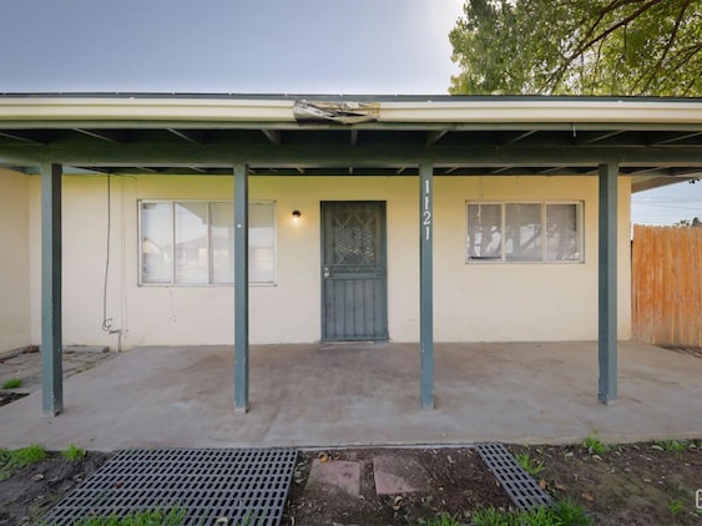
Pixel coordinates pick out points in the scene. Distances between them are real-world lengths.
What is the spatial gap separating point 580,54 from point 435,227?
5.33 m

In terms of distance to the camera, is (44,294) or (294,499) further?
(44,294)

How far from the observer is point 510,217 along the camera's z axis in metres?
5.21

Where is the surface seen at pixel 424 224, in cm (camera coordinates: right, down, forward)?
(64, -33, 289)

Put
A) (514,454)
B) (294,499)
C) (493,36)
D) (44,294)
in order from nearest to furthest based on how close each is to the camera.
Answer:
1. (294,499)
2. (514,454)
3. (44,294)
4. (493,36)

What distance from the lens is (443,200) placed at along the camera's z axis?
5138 millimetres

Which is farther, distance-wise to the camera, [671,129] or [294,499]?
[671,129]

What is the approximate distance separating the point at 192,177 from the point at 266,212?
1.21 meters

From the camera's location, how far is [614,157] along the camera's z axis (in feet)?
9.84

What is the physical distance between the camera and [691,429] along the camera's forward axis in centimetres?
261

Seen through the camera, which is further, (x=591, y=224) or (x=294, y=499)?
(x=591, y=224)

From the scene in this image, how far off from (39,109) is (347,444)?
319 centimetres

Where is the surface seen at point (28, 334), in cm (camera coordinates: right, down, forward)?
(-483, 107, 488)

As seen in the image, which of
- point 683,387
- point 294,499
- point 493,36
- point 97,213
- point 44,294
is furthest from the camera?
point 493,36

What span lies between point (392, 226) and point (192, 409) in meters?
3.48

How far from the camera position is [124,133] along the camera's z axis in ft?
9.02

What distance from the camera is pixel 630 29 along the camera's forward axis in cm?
665

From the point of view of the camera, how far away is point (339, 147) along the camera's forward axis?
2905mm

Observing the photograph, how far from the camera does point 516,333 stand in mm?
5146

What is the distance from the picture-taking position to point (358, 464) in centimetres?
222

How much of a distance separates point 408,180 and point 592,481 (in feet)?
13.1

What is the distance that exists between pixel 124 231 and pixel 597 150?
595 cm

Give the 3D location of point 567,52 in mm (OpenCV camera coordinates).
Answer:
(4400, -4264, 6806)
